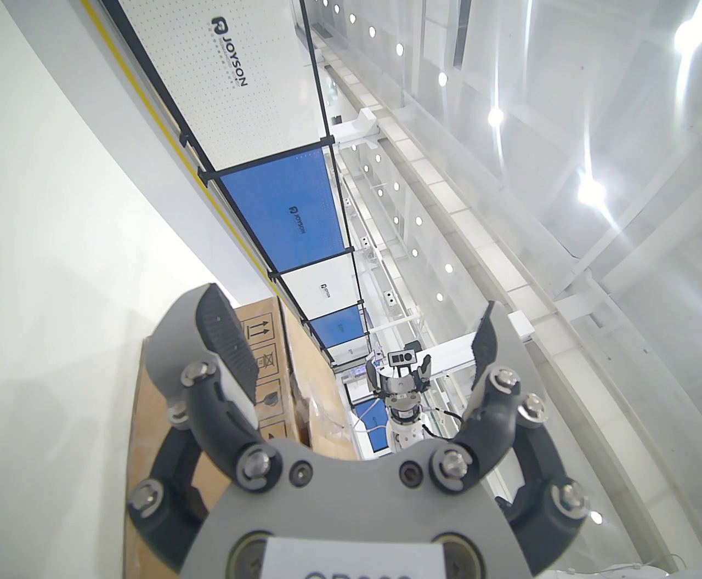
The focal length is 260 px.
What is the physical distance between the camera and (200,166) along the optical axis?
2196 millimetres

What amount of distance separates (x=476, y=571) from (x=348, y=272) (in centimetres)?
371.2

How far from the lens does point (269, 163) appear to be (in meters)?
2.26

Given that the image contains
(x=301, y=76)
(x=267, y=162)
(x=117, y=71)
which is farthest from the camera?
(x=267, y=162)

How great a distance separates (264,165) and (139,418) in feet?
7.98

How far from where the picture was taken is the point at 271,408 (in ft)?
0.72

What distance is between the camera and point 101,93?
1.19 m

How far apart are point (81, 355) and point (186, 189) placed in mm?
2089

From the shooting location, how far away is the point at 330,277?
12.191ft

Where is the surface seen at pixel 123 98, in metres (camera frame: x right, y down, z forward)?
(-1.322, -1.070, 1.353)

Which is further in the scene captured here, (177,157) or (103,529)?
(177,157)

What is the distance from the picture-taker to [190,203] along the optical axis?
6.111ft

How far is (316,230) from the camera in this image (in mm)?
3013

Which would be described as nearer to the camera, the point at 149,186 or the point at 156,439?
the point at 156,439

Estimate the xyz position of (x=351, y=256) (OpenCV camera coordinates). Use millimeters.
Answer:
(-74, -444, 3517)

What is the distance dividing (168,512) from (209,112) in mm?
2461

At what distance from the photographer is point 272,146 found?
2152 mm

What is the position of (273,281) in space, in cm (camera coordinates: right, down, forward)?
(-113.1, -11.5, 351.3)

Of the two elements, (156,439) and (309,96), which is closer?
(156,439)

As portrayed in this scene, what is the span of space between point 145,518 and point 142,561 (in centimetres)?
20.5

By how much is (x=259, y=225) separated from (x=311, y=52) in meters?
1.57

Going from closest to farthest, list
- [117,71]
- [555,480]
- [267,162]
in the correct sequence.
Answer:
1. [555,480]
2. [117,71]
3. [267,162]

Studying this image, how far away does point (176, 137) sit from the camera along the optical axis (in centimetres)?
191.8
